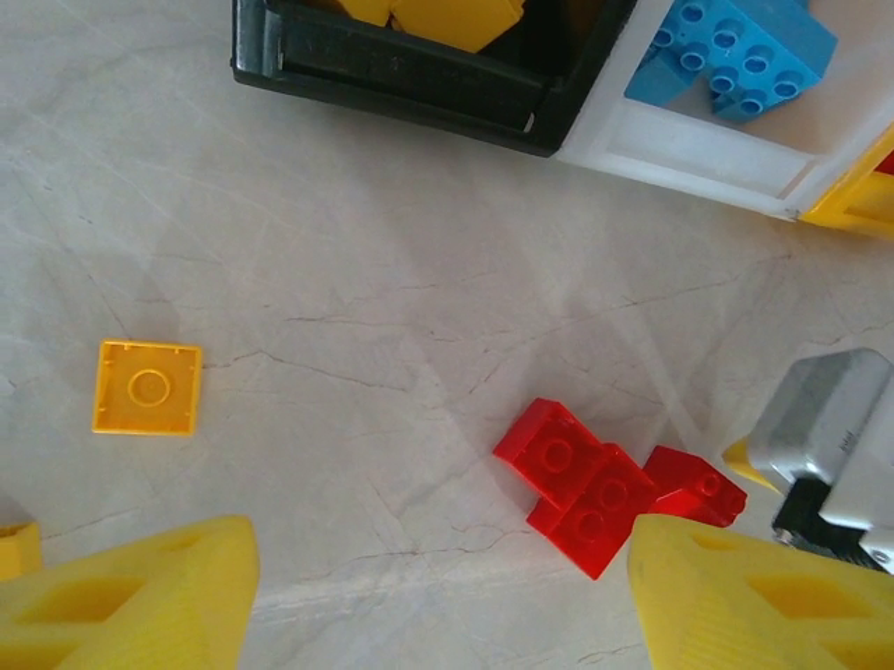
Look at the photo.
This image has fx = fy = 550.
If the picture were reflected across its vertical centre line, is the red lego brick at pixel (548, 445) then to the right or left of the yellow tile at pixel (147, 380)?
Left
To move the red lego brick at pixel (548, 445) onto the spot of the yellow tile at pixel (147, 380) by the shortest path, which way does it go in the image, left or right?
Left
